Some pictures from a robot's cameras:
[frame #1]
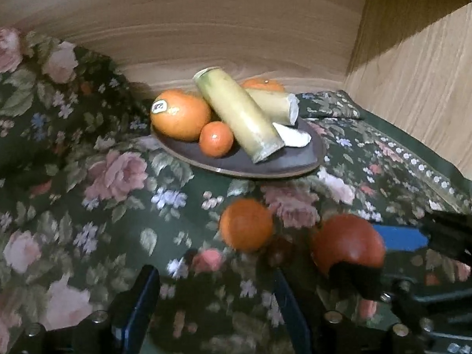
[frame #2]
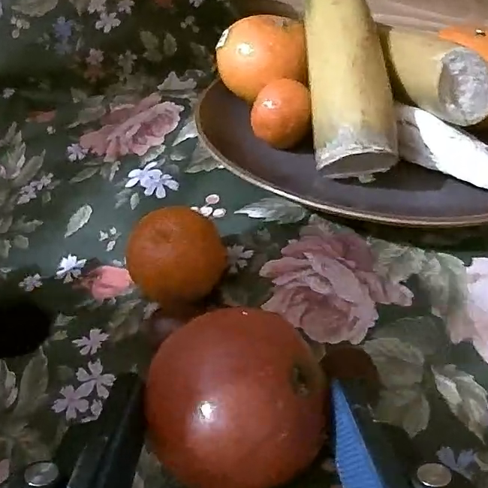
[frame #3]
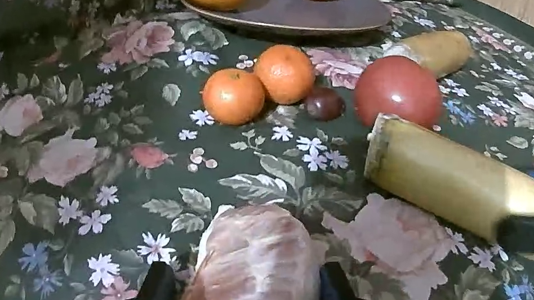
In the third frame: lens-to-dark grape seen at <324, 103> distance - 19 cm.
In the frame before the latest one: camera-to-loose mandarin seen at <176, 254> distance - 16 cm.
